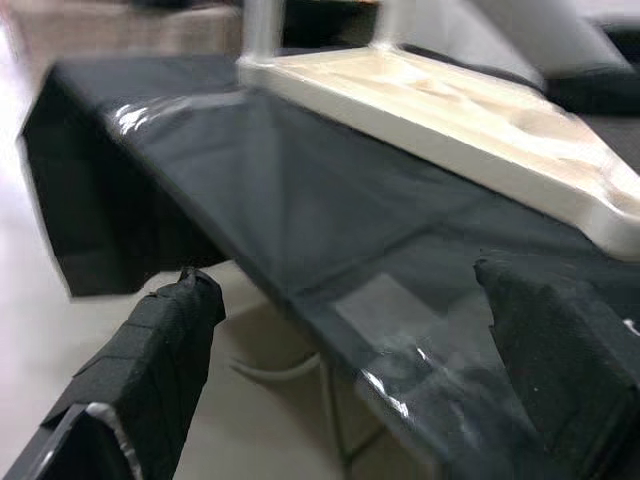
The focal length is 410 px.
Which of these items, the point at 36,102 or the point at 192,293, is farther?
the point at 36,102

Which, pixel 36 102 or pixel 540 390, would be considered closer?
pixel 540 390

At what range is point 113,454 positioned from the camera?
0.202ft

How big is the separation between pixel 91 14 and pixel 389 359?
44.53 inches

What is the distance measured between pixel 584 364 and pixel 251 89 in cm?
62.8

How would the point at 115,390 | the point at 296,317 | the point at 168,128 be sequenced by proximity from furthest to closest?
the point at 168,128 → the point at 296,317 → the point at 115,390

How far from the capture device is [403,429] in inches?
8.95

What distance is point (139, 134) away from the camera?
0.463m

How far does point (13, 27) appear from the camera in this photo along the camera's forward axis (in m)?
0.899

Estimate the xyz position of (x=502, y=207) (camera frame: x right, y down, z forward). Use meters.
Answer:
(0.182, -0.036, 0.427)

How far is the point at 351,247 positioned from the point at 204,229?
13.3cm

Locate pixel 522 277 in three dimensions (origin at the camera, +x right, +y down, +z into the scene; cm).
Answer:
(4.1, 0.8, 8.7)

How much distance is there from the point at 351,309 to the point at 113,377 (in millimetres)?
224

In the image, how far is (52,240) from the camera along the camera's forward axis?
2.389 feet

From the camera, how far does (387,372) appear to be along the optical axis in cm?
24.2

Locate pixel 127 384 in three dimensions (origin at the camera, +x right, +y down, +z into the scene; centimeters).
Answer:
(-3.1, 2.2, 6.2)

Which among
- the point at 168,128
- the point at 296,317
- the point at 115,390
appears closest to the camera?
the point at 115,390

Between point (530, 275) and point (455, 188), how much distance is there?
380 millimetres

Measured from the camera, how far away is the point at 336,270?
0.310 m

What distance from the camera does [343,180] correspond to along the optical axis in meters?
0.427

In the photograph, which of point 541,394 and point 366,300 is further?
point 366,300

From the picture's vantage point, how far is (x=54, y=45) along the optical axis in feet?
3.132

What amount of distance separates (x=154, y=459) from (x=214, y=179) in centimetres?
35.4
